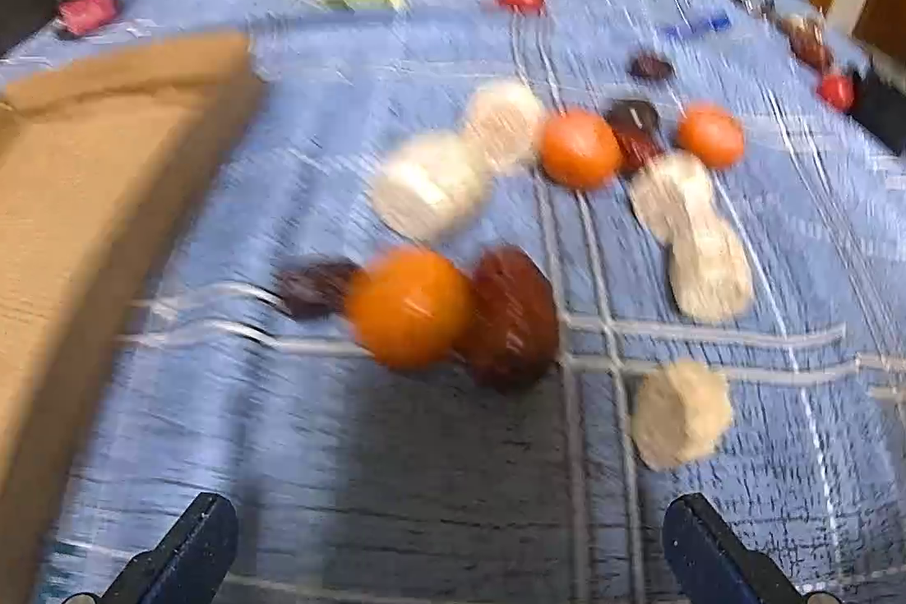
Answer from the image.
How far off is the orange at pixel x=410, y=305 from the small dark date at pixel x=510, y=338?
0.027 m

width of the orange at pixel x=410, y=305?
0.032 m

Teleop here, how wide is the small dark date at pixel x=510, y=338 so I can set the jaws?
0.023 m

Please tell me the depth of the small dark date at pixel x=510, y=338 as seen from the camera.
0.128 m

